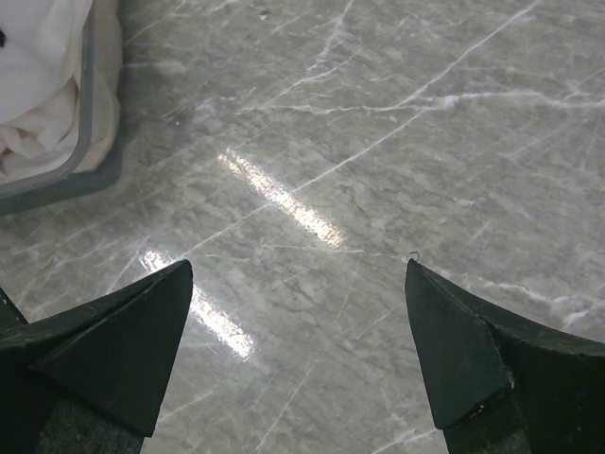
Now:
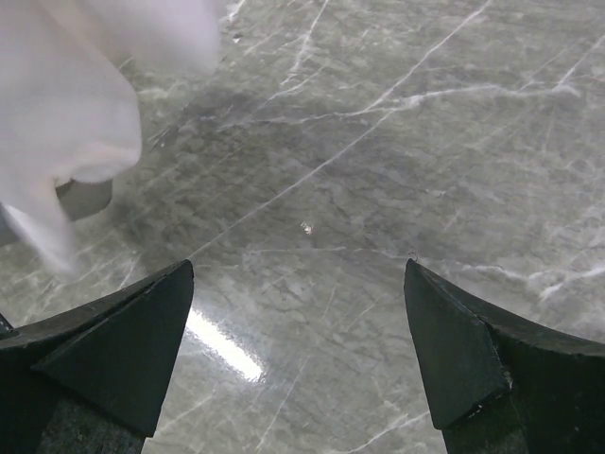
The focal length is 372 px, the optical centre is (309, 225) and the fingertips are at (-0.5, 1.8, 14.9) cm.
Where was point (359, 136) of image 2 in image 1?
[387, 134]
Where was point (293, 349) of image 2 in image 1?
[301, 351]
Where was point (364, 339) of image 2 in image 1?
[375, 348]
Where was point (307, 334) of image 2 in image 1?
[317, 337]
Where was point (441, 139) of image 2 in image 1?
[474, 145]
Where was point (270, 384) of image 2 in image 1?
[275, 385]
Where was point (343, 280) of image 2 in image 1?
[358, 285]
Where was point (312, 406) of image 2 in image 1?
[316, 412]
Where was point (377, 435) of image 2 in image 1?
[381, 448]
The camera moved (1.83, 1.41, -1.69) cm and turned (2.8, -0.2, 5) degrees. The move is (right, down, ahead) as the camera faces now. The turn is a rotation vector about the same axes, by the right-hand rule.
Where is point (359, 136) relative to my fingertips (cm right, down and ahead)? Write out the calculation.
Same point in image 1: (387, 134)
Lens distortion: small
Corrected for the turn = (387, 134) rotated by (-2.8, 0.2, -5) degrees = (380, 147)
Disparity in x = 380 - 359 = 21 px
Pixels from centre = 380 - 309 = 71 px
Depth = (focal length · move right - pixels from centre · move ahead) / disparity = (372 · 1.83 - 71 · (-1.69)) / 21 = (680.76 - (-119.99)) / 21 = 800.75 / 21 = 38.1 cm
Right of the camera = (x - centre x) · depth / focal length = (359 - 309) · 38.1 / 372 = 5.1 cm
Down from the camera = (y - centre y) · depth / focal length = (136 - 225) · 38.1 / 372 = -9.1 cm
From the fingertips = (right, down, depth) - fingertips = (5.1, -9.1, 38.1) - (-0.5, 1.8, 14.9) = (5.6, -10.9, 23.2) cm
Between the fingers? no
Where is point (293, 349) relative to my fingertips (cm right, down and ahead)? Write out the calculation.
Same point in image 1: (301, 351)
Lens distortion: small
Corrected for the turn = (301, 351) rotated by (-2.8, 0.2, -5) degrees = (314, 372)
Disparity in y = 372 - 349 = 23 px
Pixels from centre = 372 - 225 = 147 px
Depth = (focal length · move down - pixels from centre · move ahead) / disparity = (372 · 1.41 - 147 · (-1.69)) / 23 = (524.52 - (-248.43)) / 23 = 772.95 / 23 = 33.6 cm
Right of the camera = (x - centre x) · depth / focal length = (293 - 309) · 33.6 / 372 = -1.4 cm
Down from the camera = (y - centre y) · depth / focal length = (349 - 225) · 33.6 / 372 = 11.2 cm
From the fingertips = (right, down, depth) - fingertips = (-1.4, 11.2, 33.6) - (-0.5, 1.8, 14.9) = (-0.9, 9.4, 18.7) cm
Between the fingers? no
